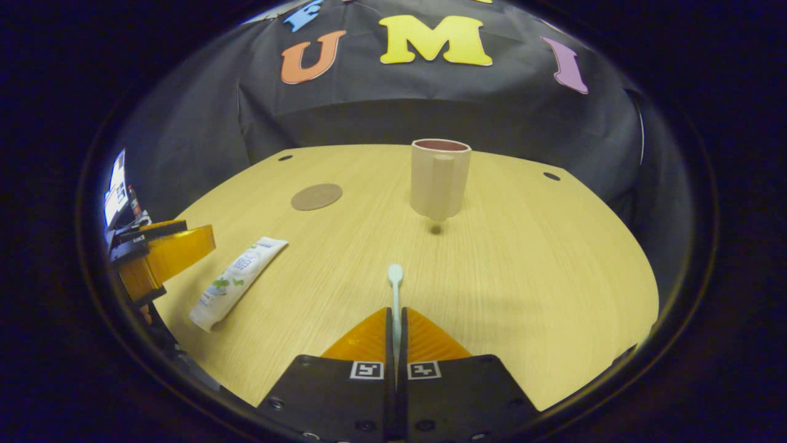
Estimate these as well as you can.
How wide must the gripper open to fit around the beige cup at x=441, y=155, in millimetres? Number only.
71
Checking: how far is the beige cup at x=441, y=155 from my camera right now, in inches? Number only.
7.5
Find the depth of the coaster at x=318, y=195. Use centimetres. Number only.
32.5
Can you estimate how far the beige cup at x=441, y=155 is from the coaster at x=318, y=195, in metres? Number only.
0.229
